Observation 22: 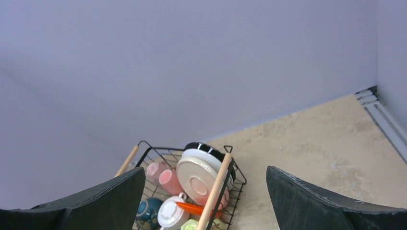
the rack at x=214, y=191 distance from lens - 20 inches
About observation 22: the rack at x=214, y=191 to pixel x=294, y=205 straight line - 17 inches
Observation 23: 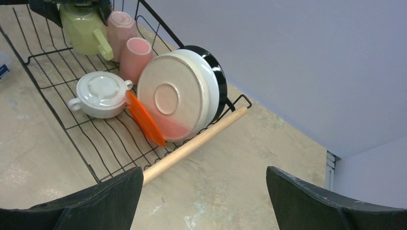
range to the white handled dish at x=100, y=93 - 18 inches
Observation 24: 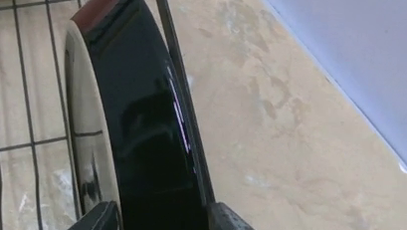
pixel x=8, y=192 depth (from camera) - 12 inches
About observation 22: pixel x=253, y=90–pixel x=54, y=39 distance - 28 inches
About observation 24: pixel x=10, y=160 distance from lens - 12 inches
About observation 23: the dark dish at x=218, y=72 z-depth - 18 inches
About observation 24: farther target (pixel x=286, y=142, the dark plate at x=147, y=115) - pixel x=286, y=142
